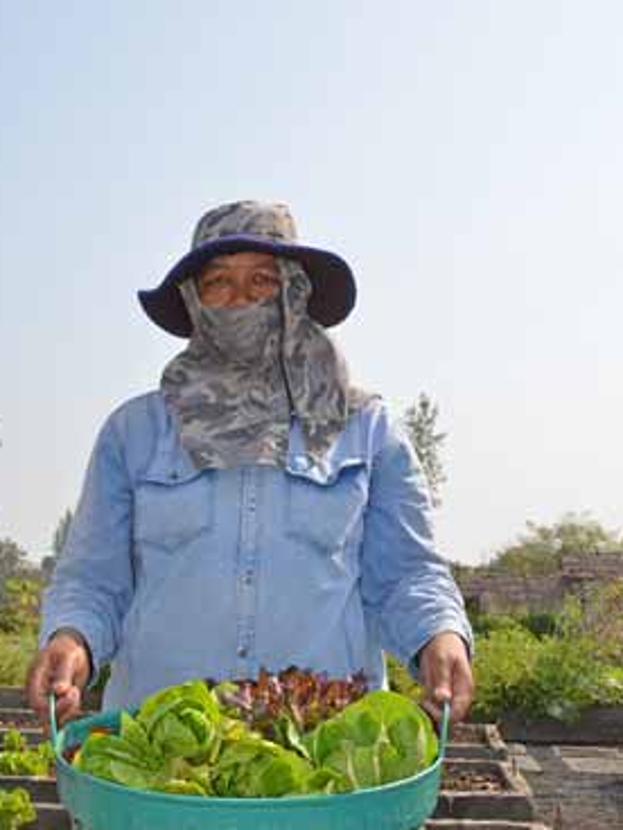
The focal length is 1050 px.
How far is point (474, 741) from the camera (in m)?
6.38
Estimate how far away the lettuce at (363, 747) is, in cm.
141.0
